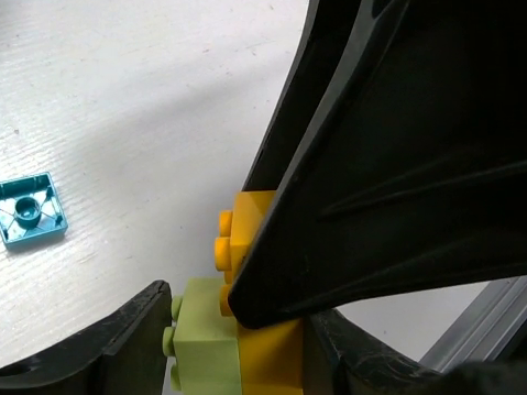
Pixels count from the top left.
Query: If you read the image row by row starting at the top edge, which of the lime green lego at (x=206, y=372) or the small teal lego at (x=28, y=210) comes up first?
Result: the small teal lego
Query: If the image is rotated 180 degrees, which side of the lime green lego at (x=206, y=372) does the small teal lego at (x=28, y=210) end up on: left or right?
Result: right
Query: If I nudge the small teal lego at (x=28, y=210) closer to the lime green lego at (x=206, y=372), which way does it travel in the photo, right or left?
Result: right
